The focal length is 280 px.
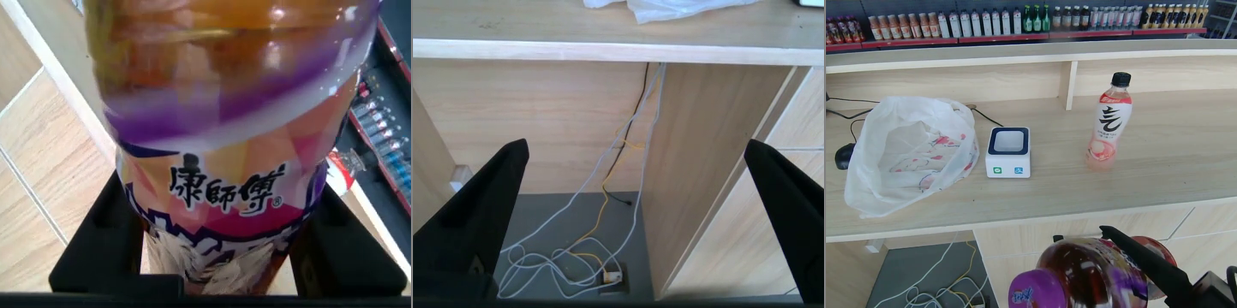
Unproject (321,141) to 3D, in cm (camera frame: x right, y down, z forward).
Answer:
(2.6, -0.3, 6.6)

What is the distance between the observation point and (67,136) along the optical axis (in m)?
0.303

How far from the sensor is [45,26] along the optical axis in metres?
0.296

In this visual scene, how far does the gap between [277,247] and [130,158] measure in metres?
0.049

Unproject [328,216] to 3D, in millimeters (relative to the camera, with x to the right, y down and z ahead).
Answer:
(37, 19, 86)

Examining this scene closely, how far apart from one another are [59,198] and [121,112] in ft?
1.055

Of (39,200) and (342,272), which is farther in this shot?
(39,200)

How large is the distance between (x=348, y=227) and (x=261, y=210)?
3.0 cm

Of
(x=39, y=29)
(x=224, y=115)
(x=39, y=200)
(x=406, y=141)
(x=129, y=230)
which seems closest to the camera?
(x=224, y=115)

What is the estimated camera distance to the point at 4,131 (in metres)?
0.332

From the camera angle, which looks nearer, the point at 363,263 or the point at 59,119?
the point at 363,263

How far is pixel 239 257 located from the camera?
0.080 meters

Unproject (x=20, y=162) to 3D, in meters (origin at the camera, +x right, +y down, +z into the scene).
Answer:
(-0.229, 0.010, 0.339)

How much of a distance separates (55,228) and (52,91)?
0.178 meters

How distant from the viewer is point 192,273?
0.275ft

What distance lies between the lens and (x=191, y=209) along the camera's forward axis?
6.9cm

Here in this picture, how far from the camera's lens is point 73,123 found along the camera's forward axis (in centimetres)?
29.5

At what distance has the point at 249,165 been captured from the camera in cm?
6.3

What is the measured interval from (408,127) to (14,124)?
75.15 inches

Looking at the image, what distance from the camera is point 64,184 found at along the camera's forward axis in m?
0.326

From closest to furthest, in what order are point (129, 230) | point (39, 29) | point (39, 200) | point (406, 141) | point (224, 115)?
point (224, 115), point (129, 230), point (39, 29), point (39, 200), point (406, 141)

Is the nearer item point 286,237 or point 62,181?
point 286,237

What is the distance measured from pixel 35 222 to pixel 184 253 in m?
0.366
